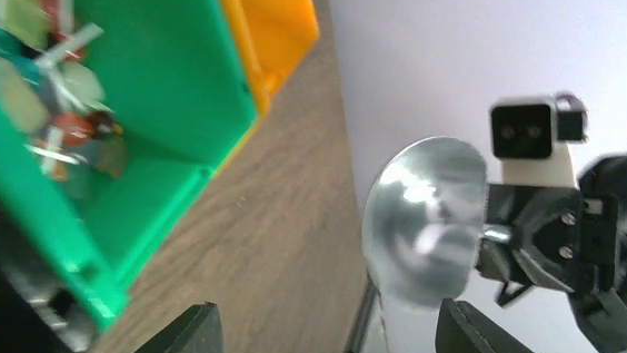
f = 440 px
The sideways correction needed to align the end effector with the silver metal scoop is 1.8 inches to the right.
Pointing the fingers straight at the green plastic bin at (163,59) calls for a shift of 2.9 inches to the left and 1.3 inches up.
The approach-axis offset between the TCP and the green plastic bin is 4.9 inches.
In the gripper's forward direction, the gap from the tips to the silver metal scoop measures 4.1 inches.
